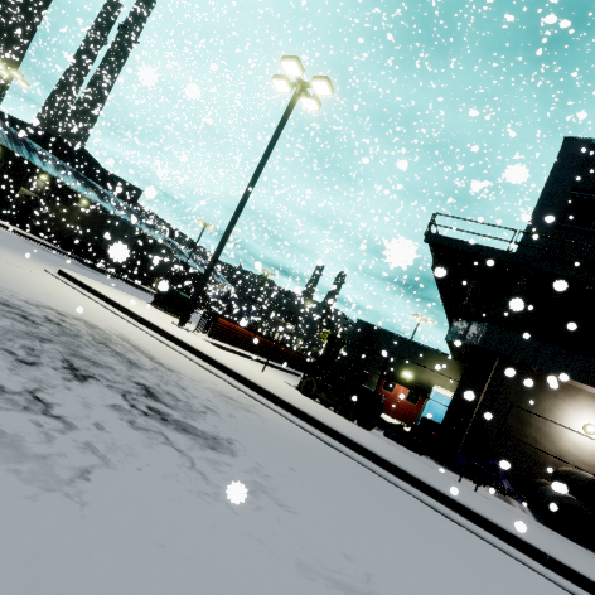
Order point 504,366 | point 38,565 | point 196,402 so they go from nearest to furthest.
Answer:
point 38,565 < point 196,402 < point 504,366

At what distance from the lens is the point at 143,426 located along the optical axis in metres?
3.82

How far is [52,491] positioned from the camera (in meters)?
2.17

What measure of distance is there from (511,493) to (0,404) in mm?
12752

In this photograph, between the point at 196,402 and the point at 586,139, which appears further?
the point at 586,139

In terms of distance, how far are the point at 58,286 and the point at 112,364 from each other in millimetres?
6763

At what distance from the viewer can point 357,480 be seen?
19.9 ft

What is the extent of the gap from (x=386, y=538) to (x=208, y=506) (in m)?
2.22

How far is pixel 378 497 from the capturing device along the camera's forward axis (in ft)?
19.1

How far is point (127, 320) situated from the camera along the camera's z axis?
1064 centimetres

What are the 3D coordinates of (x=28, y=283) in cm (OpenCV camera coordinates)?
(-629, -33, 878)

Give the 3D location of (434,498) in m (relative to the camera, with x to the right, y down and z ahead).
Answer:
(2.27, 3.42, 7.16)

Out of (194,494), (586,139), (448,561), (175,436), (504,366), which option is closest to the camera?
(194,494)

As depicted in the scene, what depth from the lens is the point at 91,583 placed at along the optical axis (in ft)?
5.62

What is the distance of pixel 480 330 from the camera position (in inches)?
685

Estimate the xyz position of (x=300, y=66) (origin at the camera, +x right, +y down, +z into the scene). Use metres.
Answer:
(0.03, -7.99, 13.95)

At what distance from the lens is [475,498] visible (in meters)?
8.35

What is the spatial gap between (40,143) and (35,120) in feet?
111

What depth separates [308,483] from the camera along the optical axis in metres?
4.75

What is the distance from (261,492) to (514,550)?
4938 mm

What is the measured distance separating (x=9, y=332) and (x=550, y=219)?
381 inches

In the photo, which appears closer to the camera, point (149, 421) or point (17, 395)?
point (17, 395)

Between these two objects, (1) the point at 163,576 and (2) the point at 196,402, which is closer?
(1) the point at 163,576
